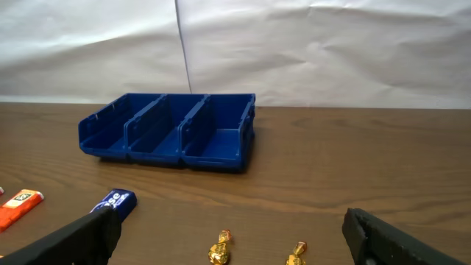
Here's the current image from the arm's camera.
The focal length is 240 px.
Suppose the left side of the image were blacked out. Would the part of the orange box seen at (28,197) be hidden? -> yes
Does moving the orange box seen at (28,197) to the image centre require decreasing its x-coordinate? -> no
